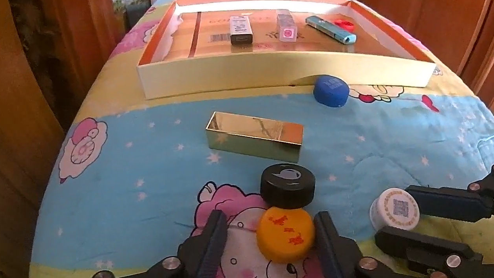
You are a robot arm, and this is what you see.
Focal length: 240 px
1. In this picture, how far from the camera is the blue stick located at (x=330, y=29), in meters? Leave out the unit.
0.283
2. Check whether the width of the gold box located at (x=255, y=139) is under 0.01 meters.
no
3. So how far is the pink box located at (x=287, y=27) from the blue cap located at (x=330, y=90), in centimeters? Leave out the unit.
11.7
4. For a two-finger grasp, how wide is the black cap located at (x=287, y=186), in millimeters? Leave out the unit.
28
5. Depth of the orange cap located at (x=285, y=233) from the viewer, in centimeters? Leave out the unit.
11.3
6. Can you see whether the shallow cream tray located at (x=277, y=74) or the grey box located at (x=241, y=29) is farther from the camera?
grey box
